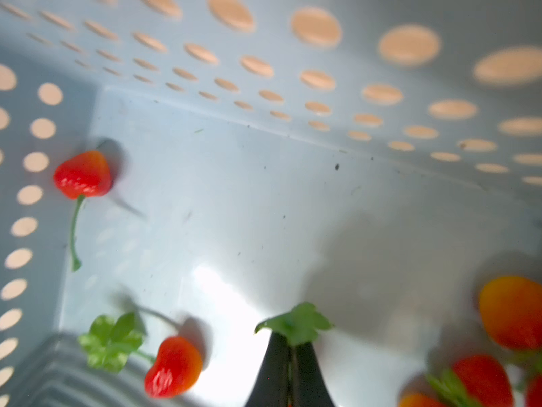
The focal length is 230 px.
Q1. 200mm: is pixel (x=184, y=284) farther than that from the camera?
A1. No

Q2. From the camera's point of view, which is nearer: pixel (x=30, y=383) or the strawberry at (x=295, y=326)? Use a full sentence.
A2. Measured from the camera, the closer of pixel (x=30, y=383) and the strawberry at (x=295, y=326) is the strawberry at (x=295, y=326).

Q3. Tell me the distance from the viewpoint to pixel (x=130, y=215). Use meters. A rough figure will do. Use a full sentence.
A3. From the lens, pixel (x=130, y=215) is about 0.12m away.

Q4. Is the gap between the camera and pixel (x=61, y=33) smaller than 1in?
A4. No

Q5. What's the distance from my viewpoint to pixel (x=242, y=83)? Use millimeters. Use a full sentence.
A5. Pixel (x=242, y=83) is at a depth of 68mm.

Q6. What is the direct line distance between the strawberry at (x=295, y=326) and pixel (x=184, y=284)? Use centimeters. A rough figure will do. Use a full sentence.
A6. The strawberry at (x=295, y=326) and pixel (x=184, y=284) sit about 6cm from each other.

